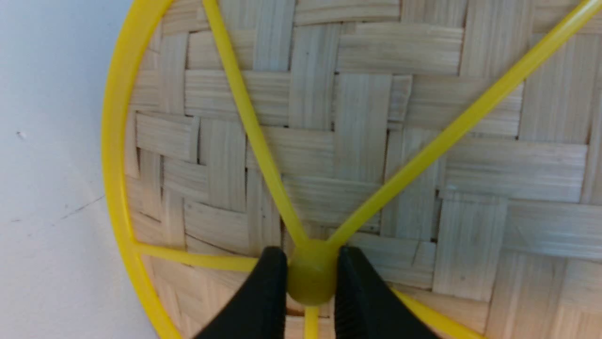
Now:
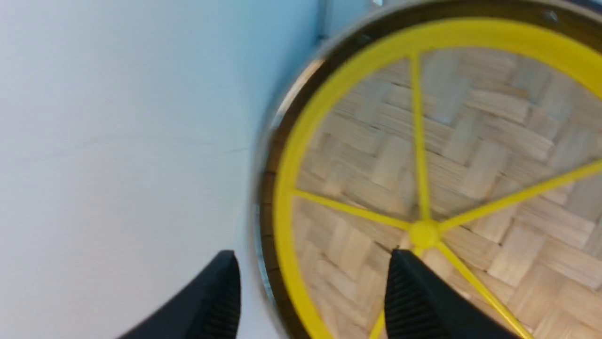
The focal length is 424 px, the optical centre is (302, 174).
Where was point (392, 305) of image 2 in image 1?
on the gripper
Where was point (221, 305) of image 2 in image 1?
on the gripper
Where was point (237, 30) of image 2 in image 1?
out of view
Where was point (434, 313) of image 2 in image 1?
on the gripper
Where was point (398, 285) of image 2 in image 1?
on the gripper
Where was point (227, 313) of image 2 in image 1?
on the gripper
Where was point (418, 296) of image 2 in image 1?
on the gripper
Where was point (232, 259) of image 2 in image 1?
on the gripper
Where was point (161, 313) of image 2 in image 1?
on the gripper
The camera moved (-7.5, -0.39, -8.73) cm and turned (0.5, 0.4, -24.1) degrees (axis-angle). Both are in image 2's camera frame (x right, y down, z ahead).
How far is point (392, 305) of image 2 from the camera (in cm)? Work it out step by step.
Match in image 1: it moves with the camera, so can't triangulate
Estimated depth: about 10.9 cm
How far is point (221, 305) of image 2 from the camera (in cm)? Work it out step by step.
Match in image 1: it moves with the camera, so can't triangulate
Estimated depth: about 9.6 cm
